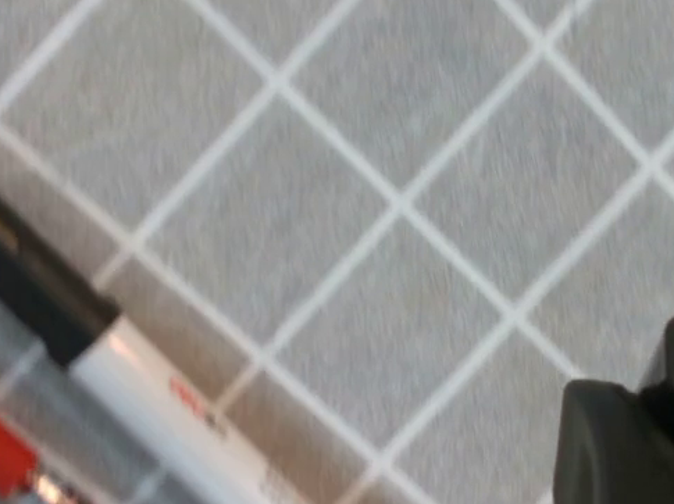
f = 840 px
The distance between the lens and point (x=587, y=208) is 20 centimetres.
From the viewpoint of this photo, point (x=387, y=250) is 20 centimetres away.
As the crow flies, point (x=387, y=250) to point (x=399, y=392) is 3 centimetres.
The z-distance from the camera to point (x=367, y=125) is 19 centimetres.
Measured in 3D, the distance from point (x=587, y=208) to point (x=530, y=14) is 5 centimetres.
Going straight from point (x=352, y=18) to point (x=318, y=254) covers 5 centimetres.
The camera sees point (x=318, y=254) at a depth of 19 centimetres.
